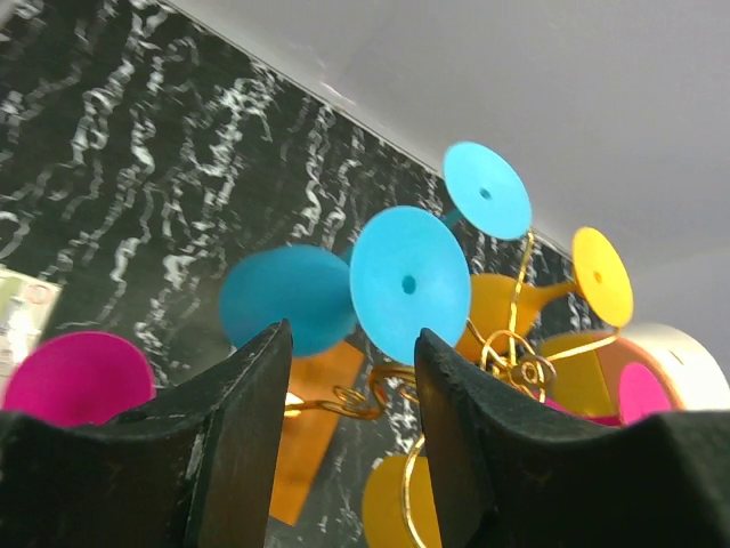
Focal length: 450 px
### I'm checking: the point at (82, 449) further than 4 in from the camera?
No

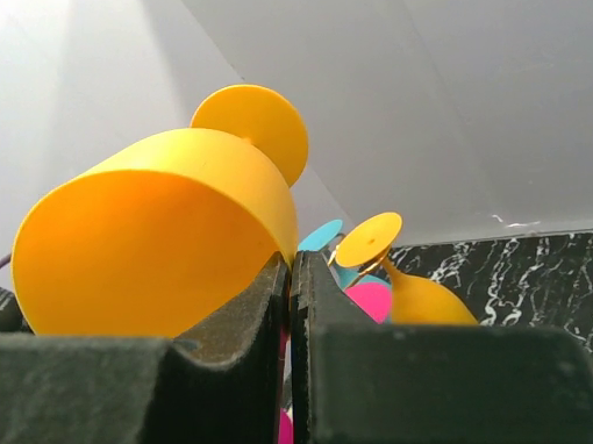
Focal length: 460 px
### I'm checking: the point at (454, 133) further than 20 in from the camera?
Yes

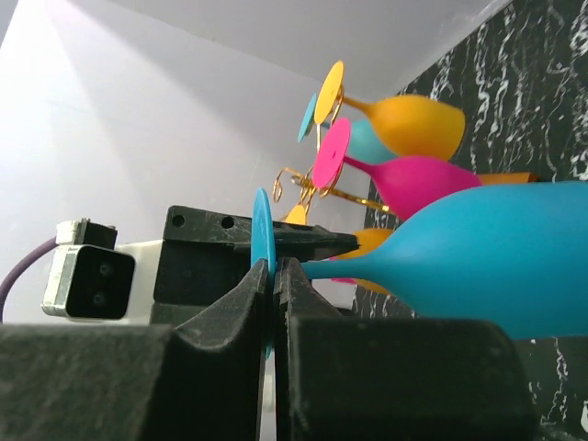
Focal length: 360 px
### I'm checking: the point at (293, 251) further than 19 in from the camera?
No

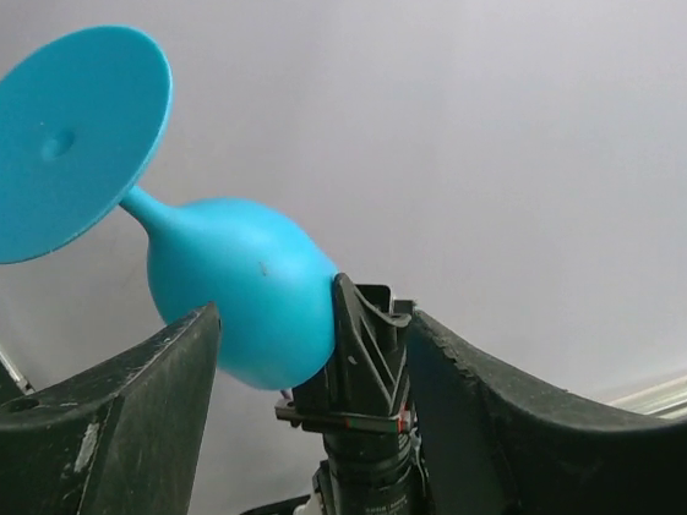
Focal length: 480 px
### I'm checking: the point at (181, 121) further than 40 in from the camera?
No

